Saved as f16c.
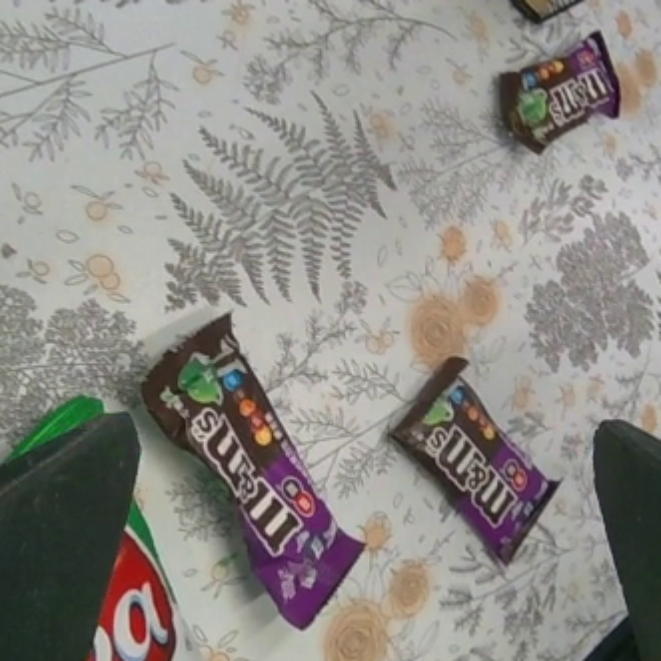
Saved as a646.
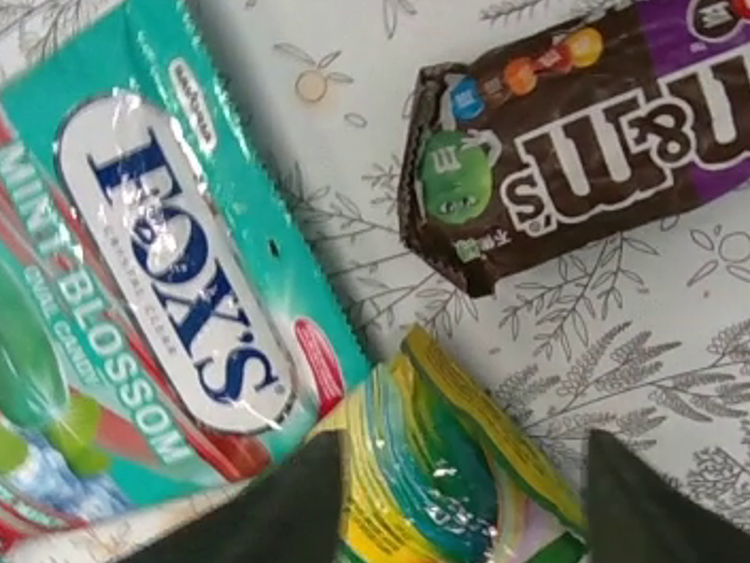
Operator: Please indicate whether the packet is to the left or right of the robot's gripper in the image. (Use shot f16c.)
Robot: right
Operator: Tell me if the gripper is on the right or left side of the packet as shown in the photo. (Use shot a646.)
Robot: right
